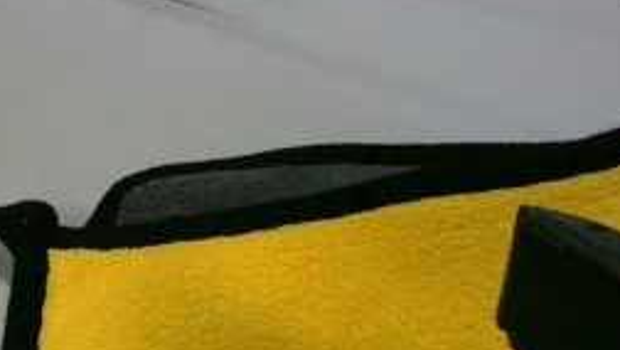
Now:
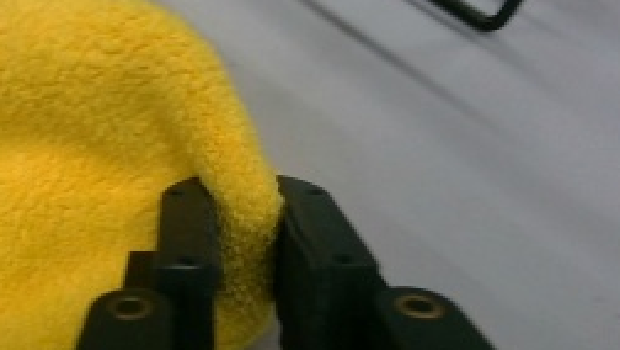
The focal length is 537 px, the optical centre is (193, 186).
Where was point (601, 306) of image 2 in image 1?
[291, 77]
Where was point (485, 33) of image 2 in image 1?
out of view
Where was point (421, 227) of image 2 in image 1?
[201, 67]
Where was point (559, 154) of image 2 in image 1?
[276, 23]
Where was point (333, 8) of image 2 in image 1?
out of view
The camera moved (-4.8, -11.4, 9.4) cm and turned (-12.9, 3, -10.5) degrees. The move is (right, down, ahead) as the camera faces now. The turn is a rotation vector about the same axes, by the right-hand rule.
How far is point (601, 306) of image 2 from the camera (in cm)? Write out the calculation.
Match in image 1: (291, 77)
Lens distortion: small
Corrected for the turn = (291, 77) rotated by (12.9, -3, 10.5) degrees = (299, -36)
Disparity in y = -36 - 306 = -342 px
Pixels from centre = -36 - 186 = -222 px
Depth = (focal length * move down - pixels from centre * move ahead) / disparity = (537 * (-11.4) - (-222) * 9.4) / (-342) = (-6121.8 - (-2086.8)) / (-342) = -4035 / (-342) = 11.8 cm
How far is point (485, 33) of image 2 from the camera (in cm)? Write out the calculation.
Match in image 1: out of view, so can't triangulate
Estimated depth ≈ 15.2 cm
